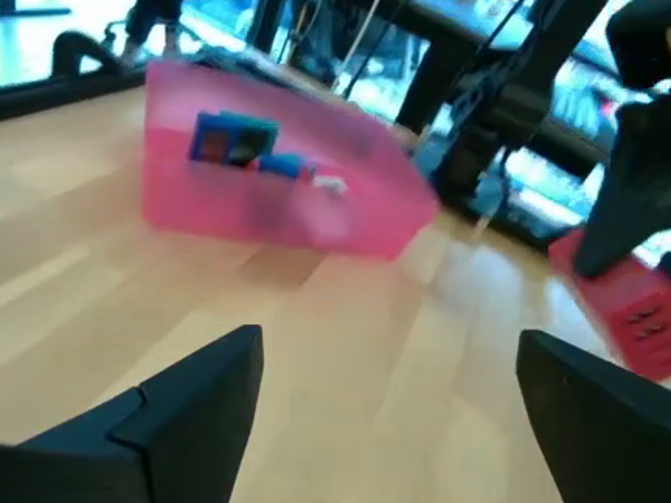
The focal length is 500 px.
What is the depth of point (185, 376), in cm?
7.8
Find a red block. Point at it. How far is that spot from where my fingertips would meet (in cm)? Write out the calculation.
Where the fingertips would meet: pixel (388, 349), depth ~ 11.0 cm
Red block: pixel (632, 297), depth ~ 19.3 cm
Forward = object depth - fingertip depth = 19.3 - 11.0 = 8.3 cm
Right of the fingertips ~ 10.2 cm
Down from the fingertips ~ -0.5 cm
Distance = sqrt(forward**2 + right**2 + down**2) = sqrt(8.3**2 + 10.2**2 + (-0.5)**2) = 13.2 cm
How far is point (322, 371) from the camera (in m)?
0.34
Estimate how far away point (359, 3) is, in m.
0.98
